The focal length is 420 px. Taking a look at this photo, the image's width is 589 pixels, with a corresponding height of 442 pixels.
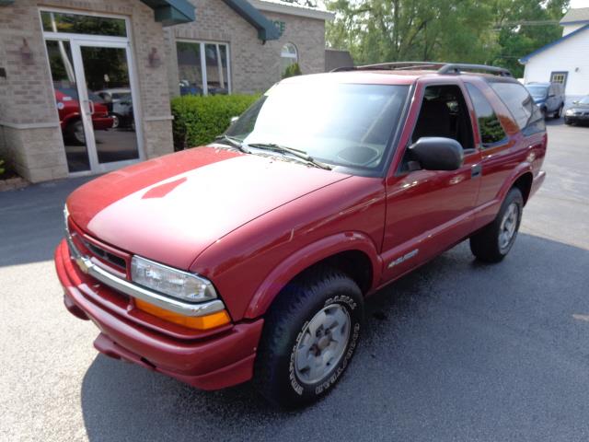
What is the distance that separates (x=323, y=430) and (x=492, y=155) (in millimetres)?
2792

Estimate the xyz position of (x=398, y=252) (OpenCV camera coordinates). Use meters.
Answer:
(0.73, 0.22, 2.98)

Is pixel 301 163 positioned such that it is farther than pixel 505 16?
No

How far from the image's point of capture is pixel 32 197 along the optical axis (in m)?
6.93

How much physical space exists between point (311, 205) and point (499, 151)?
2.48 metres

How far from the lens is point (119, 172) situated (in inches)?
122

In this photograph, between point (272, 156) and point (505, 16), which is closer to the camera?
point (272, 156)

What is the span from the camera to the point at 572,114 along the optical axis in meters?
19.7

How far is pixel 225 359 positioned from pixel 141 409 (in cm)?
91

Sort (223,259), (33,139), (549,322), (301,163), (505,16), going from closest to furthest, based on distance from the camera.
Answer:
1. (223,259)
2. (301,163)
3. (549,322)
4. (33,139)
5. (505,16)

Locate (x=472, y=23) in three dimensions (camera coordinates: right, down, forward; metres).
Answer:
(12.09, -13.40, 28.81)

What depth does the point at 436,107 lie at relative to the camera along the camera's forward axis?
11.4 ft

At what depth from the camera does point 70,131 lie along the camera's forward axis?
8219 mm

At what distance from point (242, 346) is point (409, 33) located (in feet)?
105

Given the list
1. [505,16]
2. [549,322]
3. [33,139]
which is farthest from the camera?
[505,16]

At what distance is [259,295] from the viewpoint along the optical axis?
209 cm

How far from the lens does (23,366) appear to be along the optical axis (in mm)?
2914

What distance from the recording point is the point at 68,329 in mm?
3346

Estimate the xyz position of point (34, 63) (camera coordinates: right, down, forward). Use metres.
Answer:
(-4.51, -2.72, 7.36)

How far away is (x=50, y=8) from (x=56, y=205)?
3698 millimetres

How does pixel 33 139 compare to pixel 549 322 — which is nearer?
pixel 549 322

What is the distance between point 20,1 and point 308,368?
312 inches

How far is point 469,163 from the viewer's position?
11.6 ft
